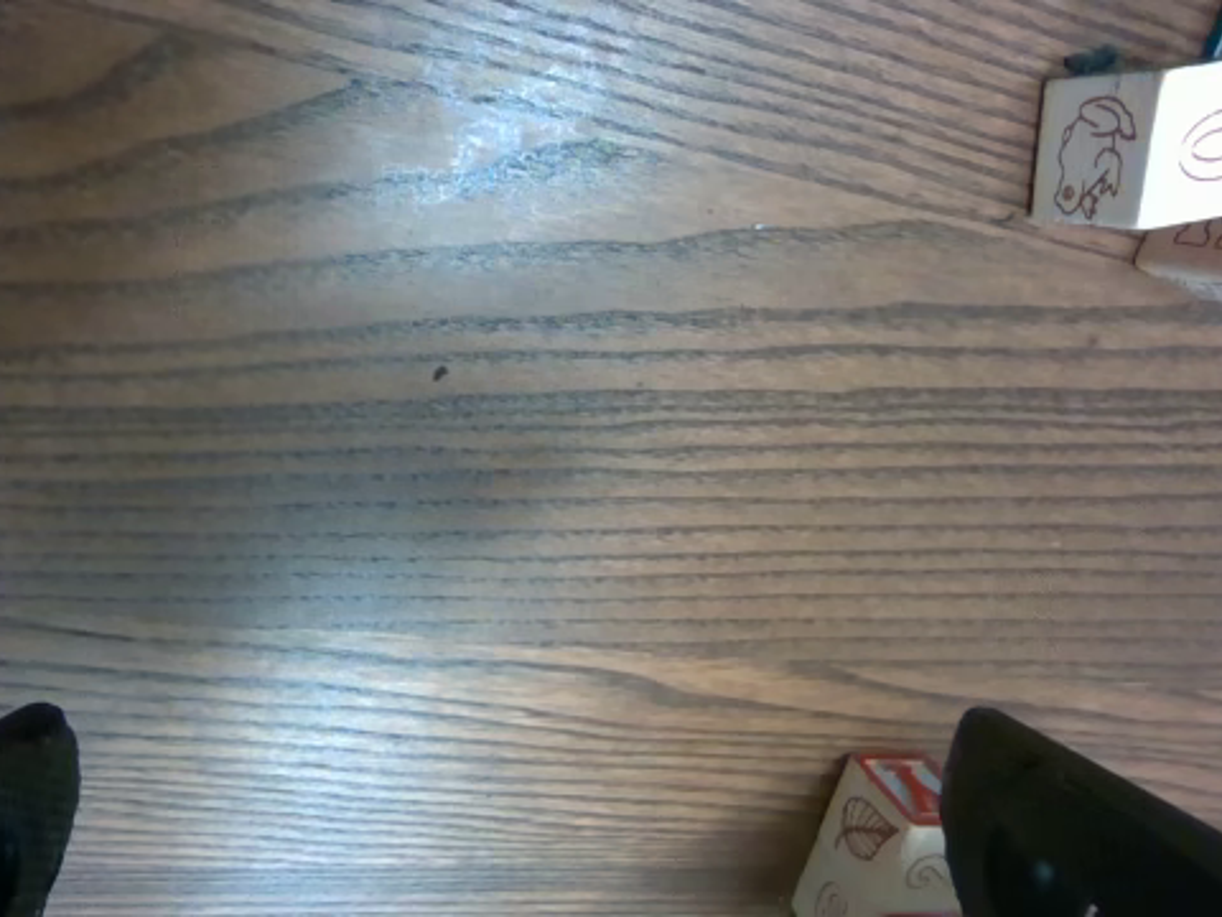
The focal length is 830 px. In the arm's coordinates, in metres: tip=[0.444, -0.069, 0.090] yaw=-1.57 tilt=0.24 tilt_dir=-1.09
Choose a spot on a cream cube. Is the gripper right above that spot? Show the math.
Cream cube: pixel (1159, 138)
Spot straight below the gripper: (399, 468)
Error right in the picture: about 0.148 m
Error up in the picture: about 0.070 m
Picture right, in the arm's axes = (cos(yaw), sin(yaw)) = (cos(-1.57), sin(-1.57)) = (0.001, -1.000)
Picture up, in the arm's axes = (-sin(yaw), cos(yaw)) = (1.000, 0.001)
Move = error right * picture right + error up * picture up = 0.148 * (0.001, -1.000) + 0.070 * (1.000, 0.001) = (0.070, -0.148) m
Goal = tip + move = (0.444, -0.069) + (0.070, -0.148) = (0.514, -0.217) m
Length of the move = sqrt(0.070^2 + (-0.148)^2) = 0.164 m
Lined up (within 0.02 m)? 0.164 >= 0.02, so no
